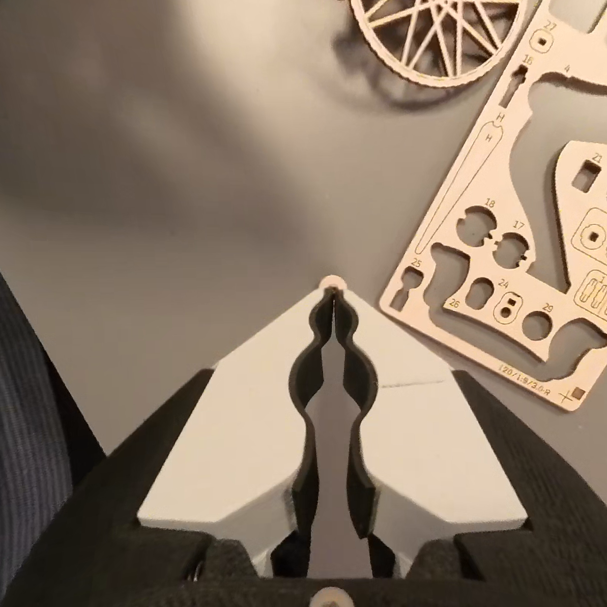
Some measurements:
How far apart are the punched-out wooden parts sheet seen at (587, 184) and the spot at (393, 41) in real space, point to point?
Roughly 9.0 cm
Find the depth of the table seen at (164, 158).
Roughly 16.8 cm
The punched-out wooden parts sheet seen at (587, 184) or the spot at (229, 408): which one is farther away from the camera?
The punched-out wooden parts sheet seen at (587, 184)
Depth-wise, the spot at (171, 442) or the spot at (463, 8): which comes first?
The spot at (171, 442)
please estimate depth for the spot at (112, 339)
Roughly 17.5 cm
From where this photo was taken, how far away is the spot at (308, 407)?
Roughly 16.8 cm
What's the camera's distance to the spot at (393, 41)?
Roughly 15.5 cm
